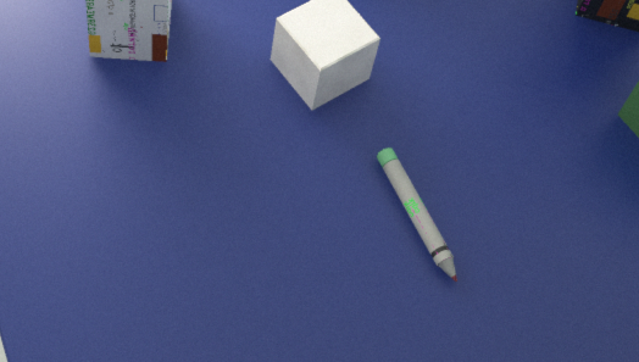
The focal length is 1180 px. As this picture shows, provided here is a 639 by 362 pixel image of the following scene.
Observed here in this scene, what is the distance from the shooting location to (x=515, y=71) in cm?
103.6

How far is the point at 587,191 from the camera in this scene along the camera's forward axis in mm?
984

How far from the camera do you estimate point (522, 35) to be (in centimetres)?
105.7

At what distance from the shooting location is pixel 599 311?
3.055ft

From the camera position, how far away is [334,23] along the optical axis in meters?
0.961

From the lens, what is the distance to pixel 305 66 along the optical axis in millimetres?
957

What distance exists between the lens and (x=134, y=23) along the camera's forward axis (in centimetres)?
94.9
